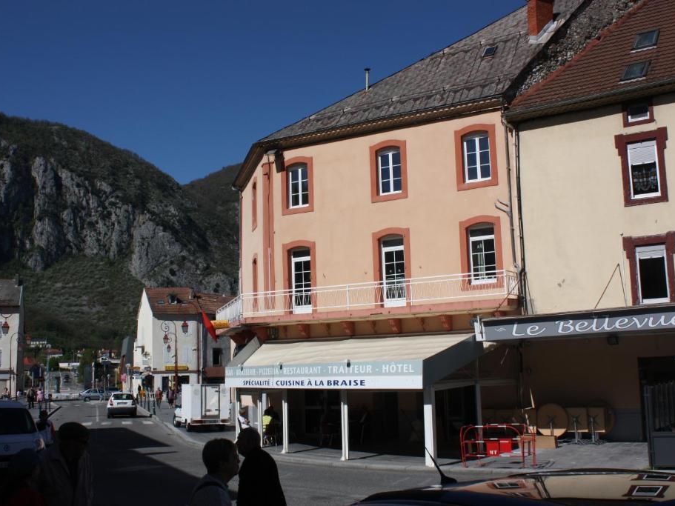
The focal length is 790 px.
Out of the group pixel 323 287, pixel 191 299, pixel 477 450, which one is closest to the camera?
pixel 477 450

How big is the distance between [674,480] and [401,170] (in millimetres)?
21724

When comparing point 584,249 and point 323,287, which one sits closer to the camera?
point 584,249

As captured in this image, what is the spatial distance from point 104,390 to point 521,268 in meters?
64.4

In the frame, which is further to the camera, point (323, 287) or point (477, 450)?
point (323, 287)

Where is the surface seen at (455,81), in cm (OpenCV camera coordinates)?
(386, -563, 2572)

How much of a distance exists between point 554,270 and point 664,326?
13.4 feet

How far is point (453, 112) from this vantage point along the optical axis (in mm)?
23801

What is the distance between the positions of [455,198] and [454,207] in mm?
269

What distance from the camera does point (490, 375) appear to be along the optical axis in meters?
22.8

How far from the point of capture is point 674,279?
20253mm

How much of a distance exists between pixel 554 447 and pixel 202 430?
16102mm

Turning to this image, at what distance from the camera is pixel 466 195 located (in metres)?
23.6

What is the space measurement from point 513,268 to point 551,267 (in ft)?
3.56

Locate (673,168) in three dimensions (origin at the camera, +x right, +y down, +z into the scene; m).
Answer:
(8.76, -2.20, 20.49)

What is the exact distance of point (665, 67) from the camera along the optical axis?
21.2m

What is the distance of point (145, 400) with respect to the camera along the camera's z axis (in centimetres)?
5955

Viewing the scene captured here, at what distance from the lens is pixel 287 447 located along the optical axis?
23.0 metres

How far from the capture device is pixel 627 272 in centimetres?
2091

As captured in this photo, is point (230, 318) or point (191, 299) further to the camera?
point (191, 299)

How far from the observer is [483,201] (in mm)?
23361

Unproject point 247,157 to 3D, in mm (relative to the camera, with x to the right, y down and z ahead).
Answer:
(-3356, -3577, 29433)

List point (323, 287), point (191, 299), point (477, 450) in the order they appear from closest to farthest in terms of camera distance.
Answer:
point (477, 450) → point (323, 287) → point (191, 299)
